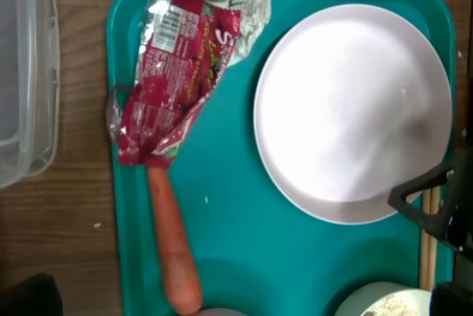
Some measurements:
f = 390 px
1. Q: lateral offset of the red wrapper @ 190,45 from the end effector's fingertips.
Close to 42 mm left.
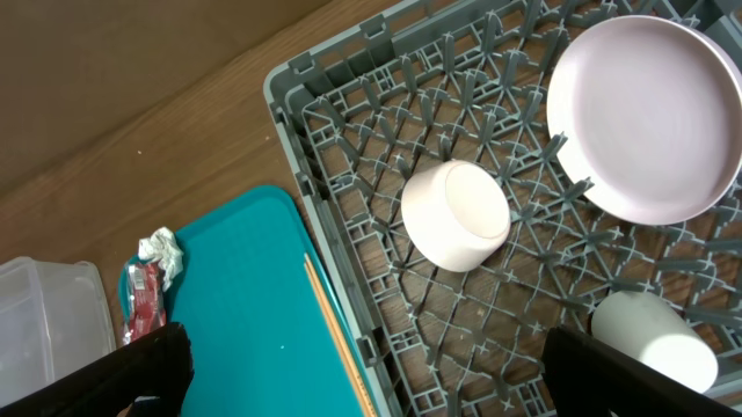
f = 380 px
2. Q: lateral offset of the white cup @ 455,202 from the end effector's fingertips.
Close to 81 mm right.
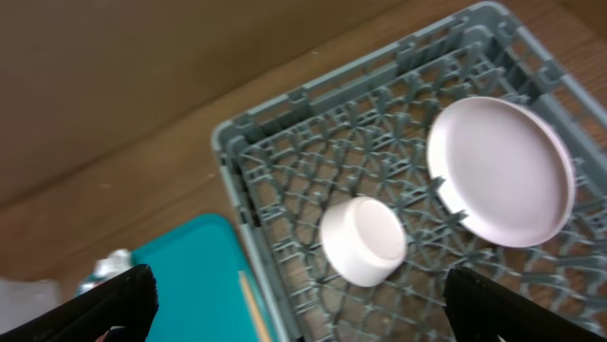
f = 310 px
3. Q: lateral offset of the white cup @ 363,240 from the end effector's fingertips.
Close to 74 mm right.
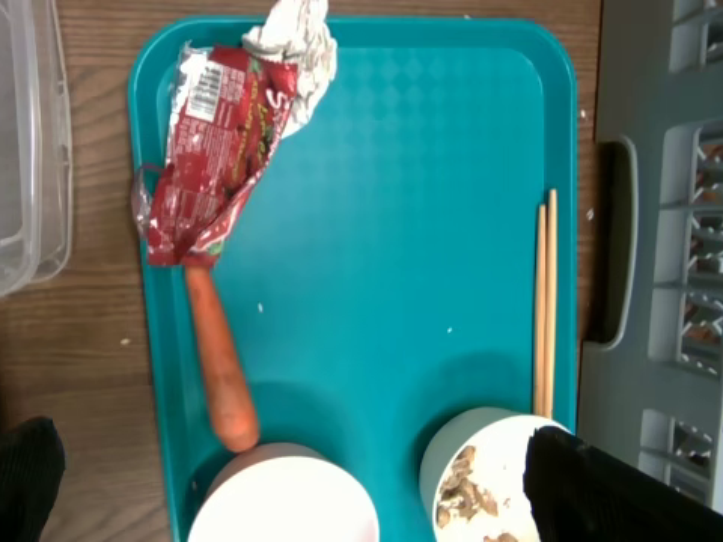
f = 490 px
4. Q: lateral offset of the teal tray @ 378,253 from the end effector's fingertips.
Close to 58 mm right.
